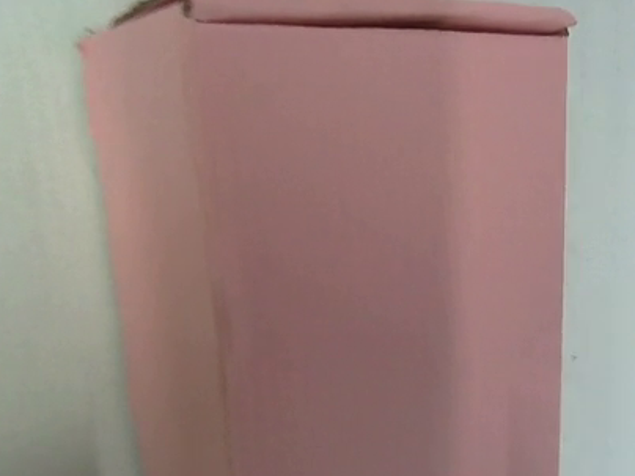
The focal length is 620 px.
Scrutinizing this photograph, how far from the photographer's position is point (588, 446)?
0.839 ft

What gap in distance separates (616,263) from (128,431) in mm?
203

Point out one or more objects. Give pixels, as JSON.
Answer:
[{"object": "paper box", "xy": [343, 314]}]

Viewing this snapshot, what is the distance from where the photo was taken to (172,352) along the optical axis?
11.3 centimetres

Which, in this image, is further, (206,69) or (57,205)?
(57,205)

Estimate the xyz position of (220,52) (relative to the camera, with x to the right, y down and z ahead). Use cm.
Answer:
(-1.4, -2.7, 9.3)

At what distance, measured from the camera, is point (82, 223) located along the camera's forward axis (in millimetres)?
128

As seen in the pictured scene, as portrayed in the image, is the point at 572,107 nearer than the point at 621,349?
Yes

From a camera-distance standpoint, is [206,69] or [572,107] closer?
[206,69]

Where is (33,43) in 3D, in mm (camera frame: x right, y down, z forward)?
(-55, -38, 120)

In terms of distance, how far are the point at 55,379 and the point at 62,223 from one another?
0.03 meters

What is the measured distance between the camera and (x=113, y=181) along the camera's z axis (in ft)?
0.40

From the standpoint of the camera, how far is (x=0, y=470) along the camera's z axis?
123 mm

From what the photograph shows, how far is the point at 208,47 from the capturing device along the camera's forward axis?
91 millimetres

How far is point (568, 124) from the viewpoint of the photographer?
221 millimetres

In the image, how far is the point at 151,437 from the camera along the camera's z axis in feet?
0.43

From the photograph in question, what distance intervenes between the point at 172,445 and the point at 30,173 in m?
0.06

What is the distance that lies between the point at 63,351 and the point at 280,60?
7.7 centimetres
